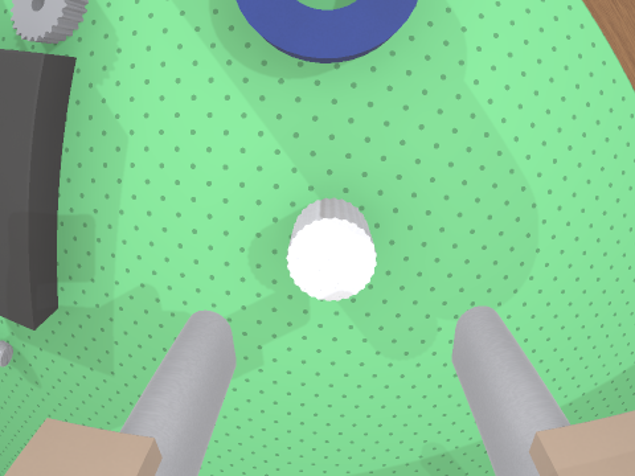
The Euclidean distance from the cap at (331, 250) to the gear at (48, 19) measures 6 inches.
The camera sees the box at (3, 177) at a depth of 6 inches.
In the depth comparison of the cap at (331, 250) and point (49, 277), the closer one is the cap at (331, 250).
Between point (572, 343) and the gear at (48, 19), the one that lies farther from the camera is point (572, 343).
The distance from the box at (3, 177) to point (49, 277) is 2 inches.
Out of point (499, 52) and point (500, 225), closest to the camera is point (499, 52).
